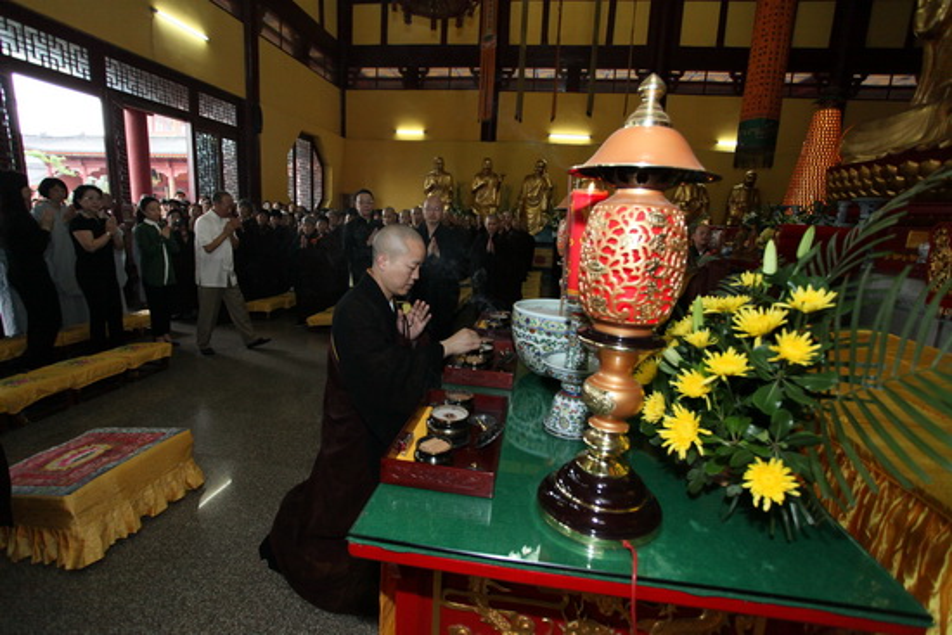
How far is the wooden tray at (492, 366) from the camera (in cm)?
140.7
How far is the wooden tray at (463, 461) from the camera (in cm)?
87.1
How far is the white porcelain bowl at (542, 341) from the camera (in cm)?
127.8
